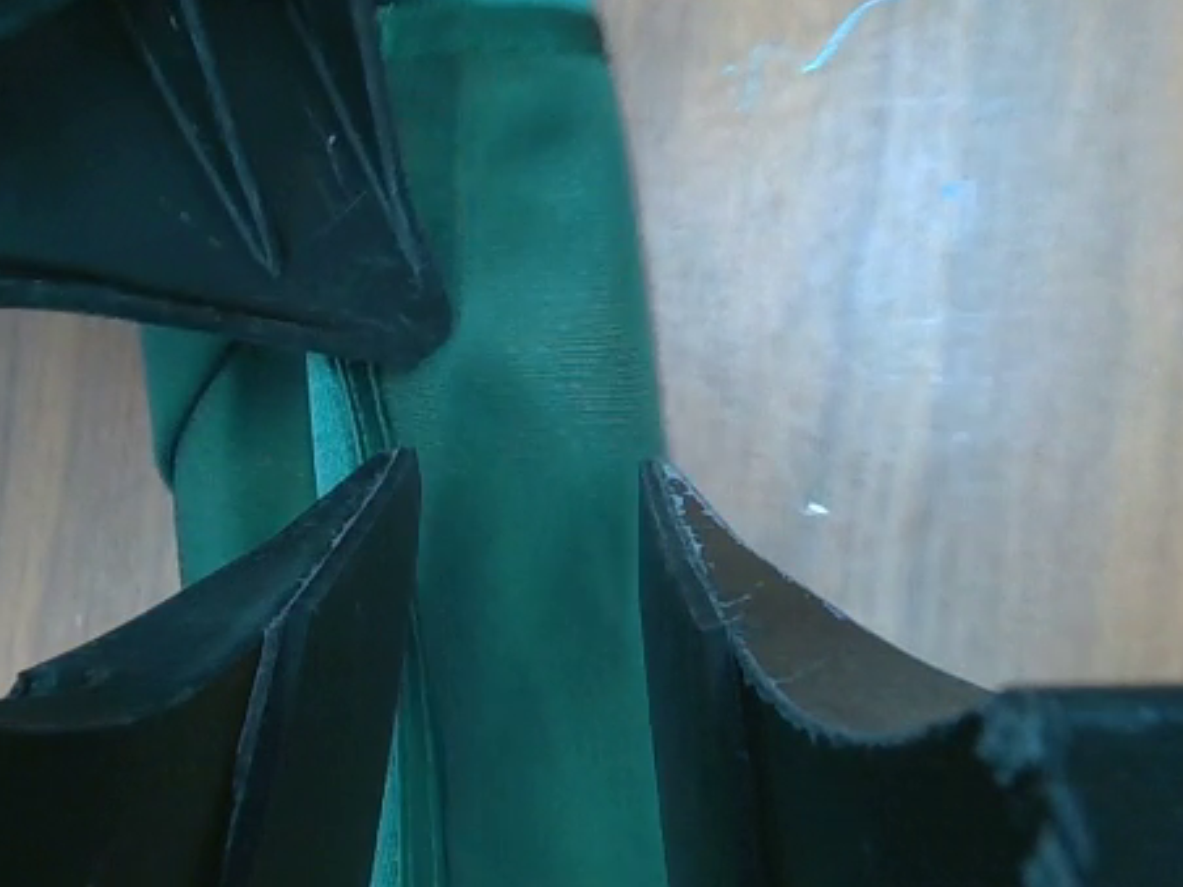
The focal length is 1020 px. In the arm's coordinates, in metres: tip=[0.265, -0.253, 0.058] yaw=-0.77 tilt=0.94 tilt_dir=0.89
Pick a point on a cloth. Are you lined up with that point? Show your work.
Cloth: at (522, 801)
Spot straight below the gripper: (557, 468)
Error right in the image: about -0.007 m
Error up in the image: about -0.059 m
Image right, in the arm's axes = (cos(yaw), sin(yaw)) = (cos(-0.77), sin(-0.77)) = (0.718, -0.696)
Image up, in the arm's axes = (-sin(yaw), cos(yaw)) = (0.696, 0.718)
Move = error right * image right + error up * image up = -0.007 * (0.718, -0.696) + (-0.059) * (0.696, 0.718) = (-0.046, -0.037) m
Goal = tip + move = (0.265, -0.253) + (-0.046, -0.037) = (0.219, -0.290) m
Distance to move = sqrt((-0.046)^2 + (-0.037)^2) = 0.059 m
Lined up (within 0.02 m)? 0.059 >= 0.02, so no
